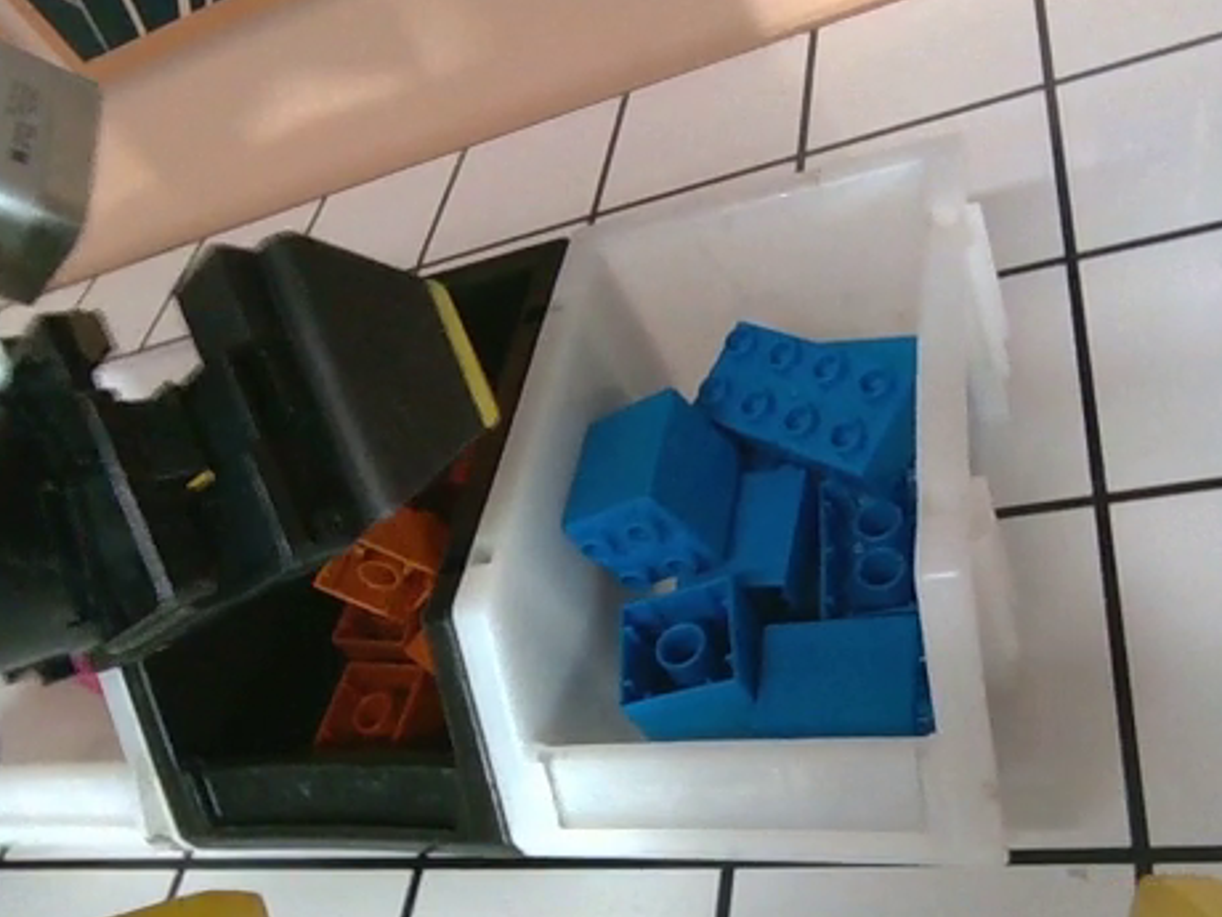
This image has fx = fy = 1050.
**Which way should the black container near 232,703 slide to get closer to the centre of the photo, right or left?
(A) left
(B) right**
(B)

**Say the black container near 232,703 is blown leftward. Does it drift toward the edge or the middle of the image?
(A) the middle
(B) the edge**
(B)

